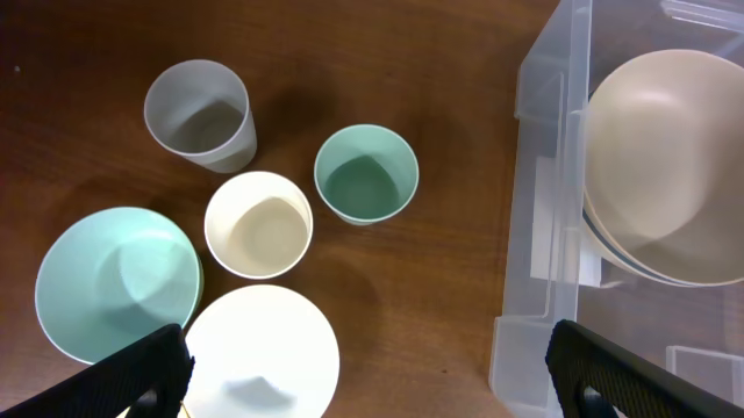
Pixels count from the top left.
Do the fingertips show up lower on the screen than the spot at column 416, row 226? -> yes
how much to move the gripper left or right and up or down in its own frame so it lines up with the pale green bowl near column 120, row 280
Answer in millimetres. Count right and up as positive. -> -222, -128
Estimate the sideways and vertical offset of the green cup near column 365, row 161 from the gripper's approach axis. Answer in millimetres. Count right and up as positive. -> -7, -42
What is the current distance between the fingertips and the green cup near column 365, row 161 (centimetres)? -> 26.9
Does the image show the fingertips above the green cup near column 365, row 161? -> no
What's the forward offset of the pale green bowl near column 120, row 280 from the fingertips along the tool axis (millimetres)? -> 197
